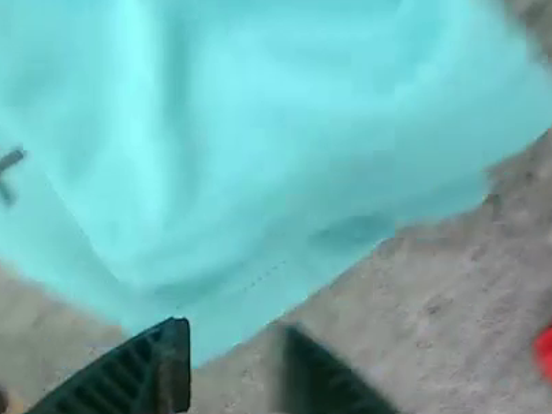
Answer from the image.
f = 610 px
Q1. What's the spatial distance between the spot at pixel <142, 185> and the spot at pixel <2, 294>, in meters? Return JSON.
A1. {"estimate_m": 0.065}

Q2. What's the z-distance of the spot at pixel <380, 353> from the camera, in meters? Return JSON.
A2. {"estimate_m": 0.186}

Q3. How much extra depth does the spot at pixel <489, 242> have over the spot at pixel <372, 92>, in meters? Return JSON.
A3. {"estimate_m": 0.027}

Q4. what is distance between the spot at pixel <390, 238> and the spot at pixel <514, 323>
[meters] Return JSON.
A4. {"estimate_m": 0.046}

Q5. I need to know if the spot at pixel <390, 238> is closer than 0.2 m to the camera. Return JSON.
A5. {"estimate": true}

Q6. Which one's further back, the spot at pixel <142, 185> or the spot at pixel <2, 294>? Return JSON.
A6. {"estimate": "spot at pixel <2, 294>"}

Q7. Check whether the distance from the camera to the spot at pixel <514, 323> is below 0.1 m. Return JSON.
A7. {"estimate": false}

